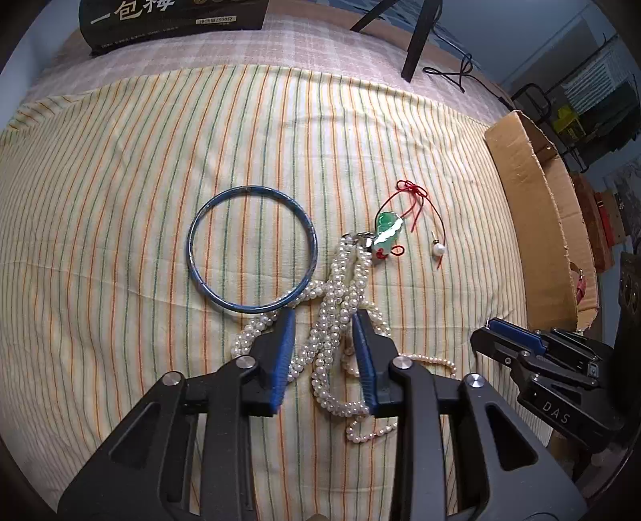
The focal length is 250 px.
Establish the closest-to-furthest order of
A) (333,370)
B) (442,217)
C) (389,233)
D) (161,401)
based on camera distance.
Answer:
(161,401), (333,370), (389,233), (442,217)

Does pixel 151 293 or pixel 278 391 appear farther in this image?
pixel 151 293

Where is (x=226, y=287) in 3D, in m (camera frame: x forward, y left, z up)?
(0.117, 0.048, -0.017)

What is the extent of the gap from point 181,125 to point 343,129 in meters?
0.116

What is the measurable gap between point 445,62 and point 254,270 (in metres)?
0.484

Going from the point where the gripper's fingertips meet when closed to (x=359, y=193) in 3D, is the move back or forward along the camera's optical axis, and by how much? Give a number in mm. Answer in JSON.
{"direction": "forward", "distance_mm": 25}

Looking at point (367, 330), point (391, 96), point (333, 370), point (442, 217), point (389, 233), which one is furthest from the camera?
point (391, 96)

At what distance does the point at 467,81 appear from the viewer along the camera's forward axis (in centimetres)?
31.4

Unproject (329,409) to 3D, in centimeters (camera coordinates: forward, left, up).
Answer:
(11.3, -0.4, -8.3)

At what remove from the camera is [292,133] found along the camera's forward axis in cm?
15.3

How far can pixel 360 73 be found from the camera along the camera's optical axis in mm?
202

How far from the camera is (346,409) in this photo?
11.4 centimetres

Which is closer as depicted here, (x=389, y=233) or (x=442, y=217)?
(x=389, y=233)

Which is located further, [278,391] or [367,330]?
[367,330]

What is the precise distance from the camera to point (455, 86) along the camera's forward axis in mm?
282

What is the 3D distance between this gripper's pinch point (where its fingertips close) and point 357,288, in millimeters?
25

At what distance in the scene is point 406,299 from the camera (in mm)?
145

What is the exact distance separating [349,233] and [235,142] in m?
0.092

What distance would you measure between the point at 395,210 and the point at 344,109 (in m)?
0.093

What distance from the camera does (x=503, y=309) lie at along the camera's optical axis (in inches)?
6.82

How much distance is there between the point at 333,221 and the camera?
14.4 centimetres

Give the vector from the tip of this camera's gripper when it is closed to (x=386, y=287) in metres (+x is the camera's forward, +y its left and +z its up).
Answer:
(0.012, -0.039, 0.014)

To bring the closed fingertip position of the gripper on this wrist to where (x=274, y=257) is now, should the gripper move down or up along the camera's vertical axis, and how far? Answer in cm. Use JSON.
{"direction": "up", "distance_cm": 3.3}

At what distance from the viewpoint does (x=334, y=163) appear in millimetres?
156

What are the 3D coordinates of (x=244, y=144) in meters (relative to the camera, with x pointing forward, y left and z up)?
(0.141, 0.049, 0.069)

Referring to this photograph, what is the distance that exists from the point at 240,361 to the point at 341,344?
0.214 ft

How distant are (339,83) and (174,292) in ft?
0.687
